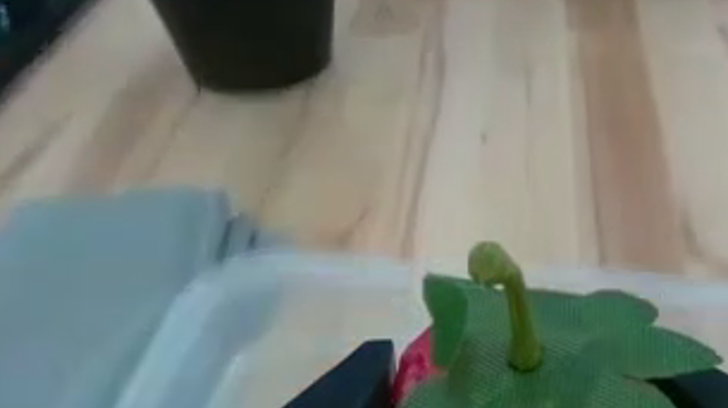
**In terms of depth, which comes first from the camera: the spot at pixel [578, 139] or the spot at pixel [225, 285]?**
The spot at pixel [225, 285]

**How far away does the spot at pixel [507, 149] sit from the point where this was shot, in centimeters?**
37.3cm

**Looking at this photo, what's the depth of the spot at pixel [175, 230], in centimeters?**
32.3cm

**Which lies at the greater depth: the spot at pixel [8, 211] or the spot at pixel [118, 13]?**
The spot at pixel [118, 13]

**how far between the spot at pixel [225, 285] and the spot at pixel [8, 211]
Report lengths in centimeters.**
11.0cm

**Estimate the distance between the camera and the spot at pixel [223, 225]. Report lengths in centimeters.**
32.8cm

